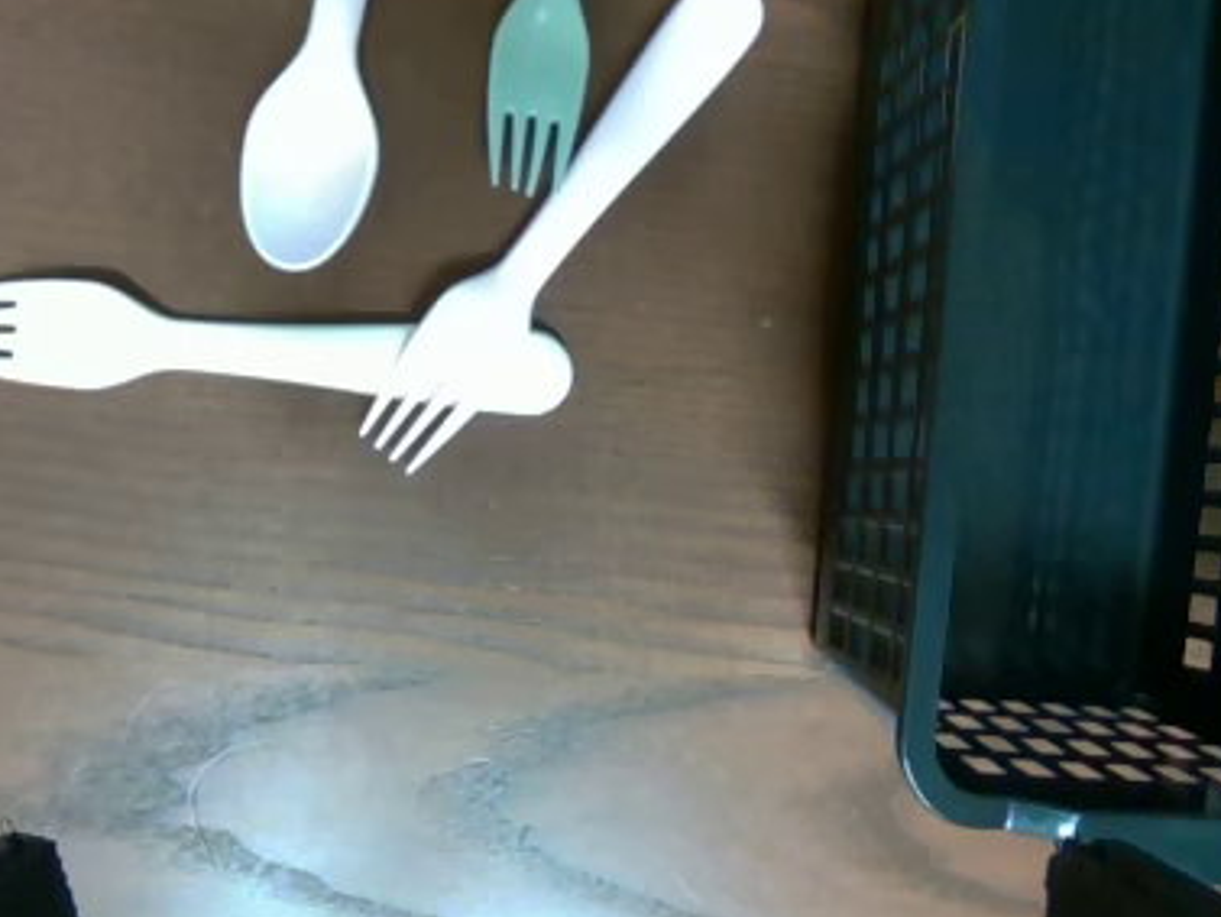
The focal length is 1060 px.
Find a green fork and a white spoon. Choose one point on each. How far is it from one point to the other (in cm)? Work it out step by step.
Green fork: pixel (545, 40), depth ≈ 27.1 cm
White spoon: pixel (315, 147), depth ≈ 26.2 cm
Gap in the image plane ≈ 6.5 cm
Depth gap = 27.1 - 26.2 = 0.9 cm
Distance = √(gap in the image plane² + depth gap²) = √(6.5² + 0.9²) = 6.6 cm
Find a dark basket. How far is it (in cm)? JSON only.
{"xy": [1193, 137], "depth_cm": 30.2}
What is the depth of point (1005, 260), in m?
0.297
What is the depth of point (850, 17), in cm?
29.0
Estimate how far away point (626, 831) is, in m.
0.294
